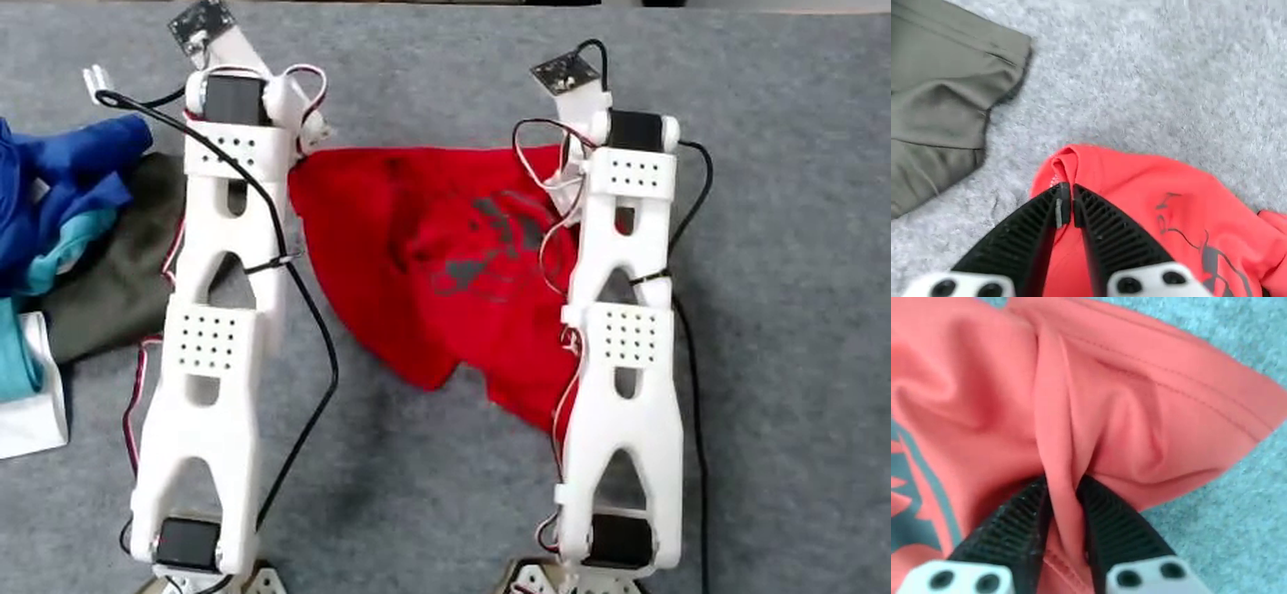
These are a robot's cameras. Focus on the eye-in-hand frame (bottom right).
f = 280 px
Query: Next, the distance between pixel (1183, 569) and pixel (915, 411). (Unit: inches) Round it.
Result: About 4 inches
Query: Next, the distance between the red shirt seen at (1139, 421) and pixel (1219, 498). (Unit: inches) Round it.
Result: About 2 inches
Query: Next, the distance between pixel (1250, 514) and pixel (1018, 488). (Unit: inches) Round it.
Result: About 4 inches
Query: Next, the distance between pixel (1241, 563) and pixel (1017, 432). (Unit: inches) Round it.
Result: About 5 inches
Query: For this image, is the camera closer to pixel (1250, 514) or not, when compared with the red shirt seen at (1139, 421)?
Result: No
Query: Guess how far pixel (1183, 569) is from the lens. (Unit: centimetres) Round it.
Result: About 8 centimetres
